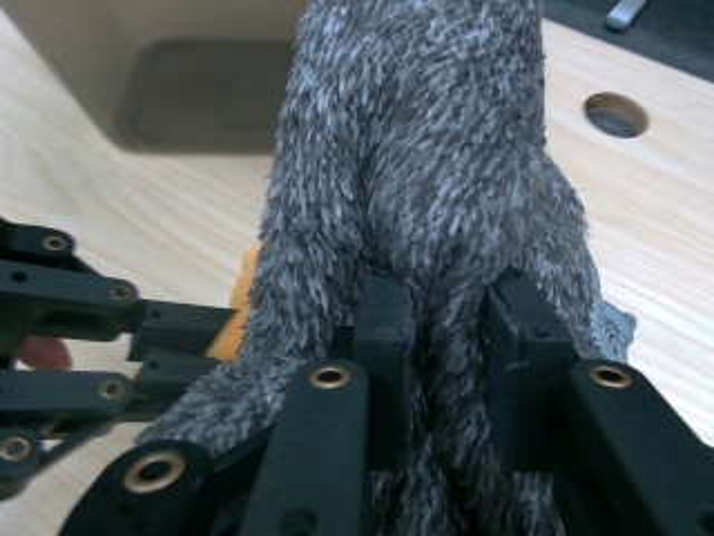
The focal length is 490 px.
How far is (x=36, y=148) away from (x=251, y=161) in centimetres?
13.8

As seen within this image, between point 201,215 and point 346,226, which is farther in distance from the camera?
point 201,215

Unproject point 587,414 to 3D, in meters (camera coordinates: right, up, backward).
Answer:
(0.029, -0.018, -0.058)

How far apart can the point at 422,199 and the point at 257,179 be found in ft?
0.809

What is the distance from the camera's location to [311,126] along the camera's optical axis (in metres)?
0.095

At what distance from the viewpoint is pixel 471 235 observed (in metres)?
0.085

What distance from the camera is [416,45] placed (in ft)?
0.308

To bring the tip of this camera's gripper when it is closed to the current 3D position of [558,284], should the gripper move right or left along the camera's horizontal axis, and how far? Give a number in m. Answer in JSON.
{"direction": "right", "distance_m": 0.021}

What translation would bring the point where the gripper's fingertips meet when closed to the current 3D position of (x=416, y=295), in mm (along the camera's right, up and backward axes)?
(-8, 1, 24)

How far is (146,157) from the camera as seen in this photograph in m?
0.330

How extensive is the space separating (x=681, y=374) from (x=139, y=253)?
0.309m

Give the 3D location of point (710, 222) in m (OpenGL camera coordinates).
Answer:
(0.231, 0.030, -0.295)

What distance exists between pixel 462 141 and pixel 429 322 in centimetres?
3.4

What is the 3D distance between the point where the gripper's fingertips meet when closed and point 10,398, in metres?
0.103

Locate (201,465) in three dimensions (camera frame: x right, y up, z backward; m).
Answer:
(-0.018, -0.023, -0.058)

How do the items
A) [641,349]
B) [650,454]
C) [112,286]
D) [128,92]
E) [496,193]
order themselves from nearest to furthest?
[650,454] → [496,193] → [112,286] → [641,349] → [128,92]

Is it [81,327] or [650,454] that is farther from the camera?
[81,327]

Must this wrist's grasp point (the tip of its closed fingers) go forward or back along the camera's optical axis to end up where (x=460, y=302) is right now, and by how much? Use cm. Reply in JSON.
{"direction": "back", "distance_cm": 2.6}

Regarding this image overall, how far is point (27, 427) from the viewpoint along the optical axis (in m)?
0.121

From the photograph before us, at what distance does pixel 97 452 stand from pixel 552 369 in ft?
0.767

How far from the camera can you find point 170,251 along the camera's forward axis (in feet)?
0.955

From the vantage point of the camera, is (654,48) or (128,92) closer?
(128,92)

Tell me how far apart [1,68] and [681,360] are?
1.613ft

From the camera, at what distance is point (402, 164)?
0.297ft

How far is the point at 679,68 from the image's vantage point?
1.307 metres

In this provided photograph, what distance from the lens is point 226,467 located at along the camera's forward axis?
63mm

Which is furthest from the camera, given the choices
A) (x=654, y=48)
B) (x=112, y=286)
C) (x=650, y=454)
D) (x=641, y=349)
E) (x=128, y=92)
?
(x=654, y=48)
